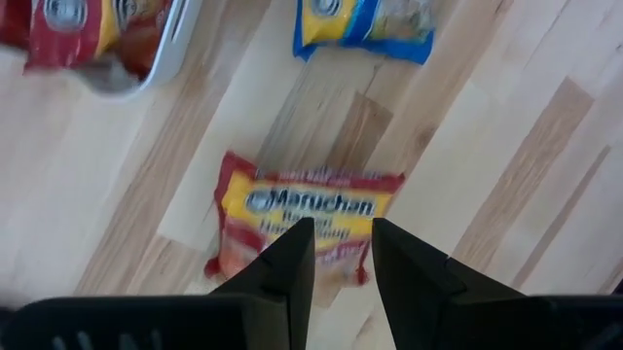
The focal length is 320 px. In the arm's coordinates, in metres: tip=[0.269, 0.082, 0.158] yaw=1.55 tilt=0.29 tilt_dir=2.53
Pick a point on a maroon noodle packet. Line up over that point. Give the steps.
Maroon noodle packet: at (289, 202)
Where the gripper would land: (303, 187)
Error right in the picture ≈ -0.010 m
Error up in the picture ≈ -0.010 m
Picture right, in the arm's axes = (cos(yaw), sin(yaw)) = (cos(1.55), sin(1.55)) = (0.021, 1.000)
Picture up, in the arm's axes = (-sin(yaw), cos(yaw)) = (-1.000, 0.021)
Move = error right × picture right + error up × picture up = -0.010 × (0.021, 1.000) + (-0.010) × (-1.000, 0.021) = (0.010, -0.010) m
Target = tip + move = (0.269, 0.082) + (0.010, -0.010) = (0.279, 0.072) m
Length of the move = √(0.010² + (-0.010)²) = 0.014 m
Lined up before moving (within 0.02 m)? 0.014 < 0.02, so yes
